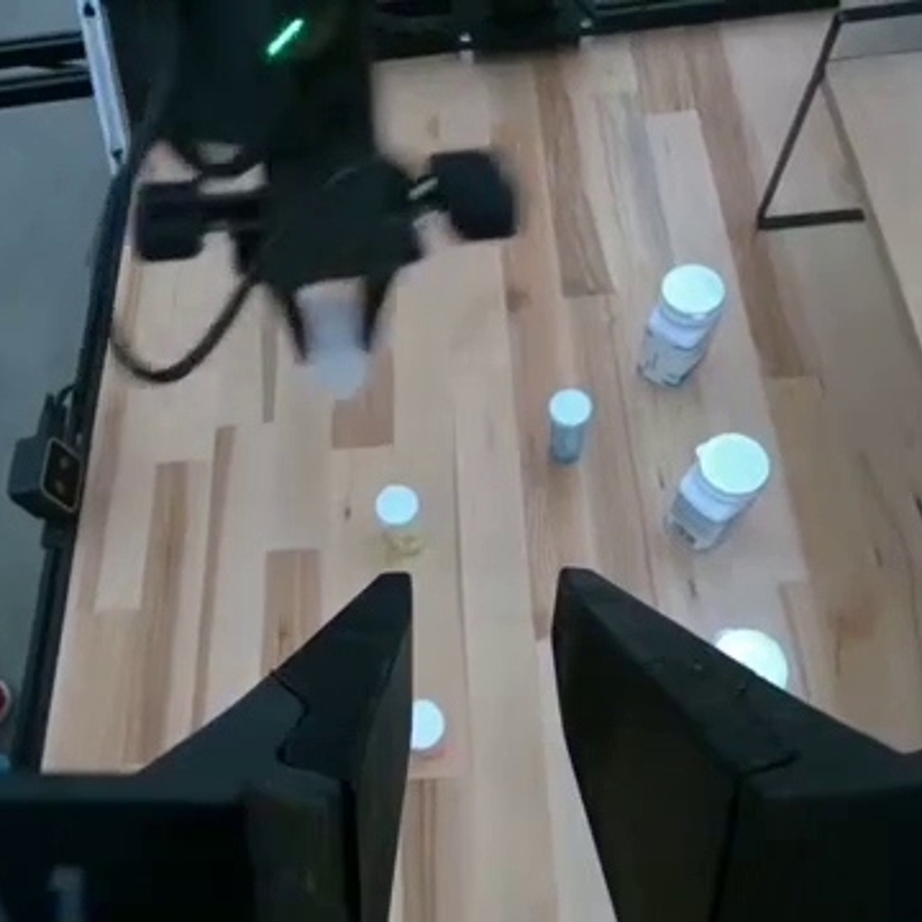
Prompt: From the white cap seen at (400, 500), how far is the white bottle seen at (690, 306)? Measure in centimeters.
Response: About 22.1 centimeters.

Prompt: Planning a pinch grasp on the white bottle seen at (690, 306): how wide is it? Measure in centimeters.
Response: I'd say 4.1 centimeters.

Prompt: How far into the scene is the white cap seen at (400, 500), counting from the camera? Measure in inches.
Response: Somewhere near 20.3 inches.

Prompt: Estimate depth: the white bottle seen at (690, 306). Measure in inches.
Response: Maybe 20.7 inches.

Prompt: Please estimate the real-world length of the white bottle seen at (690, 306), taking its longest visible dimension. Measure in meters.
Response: Roughly 0.083 meters.

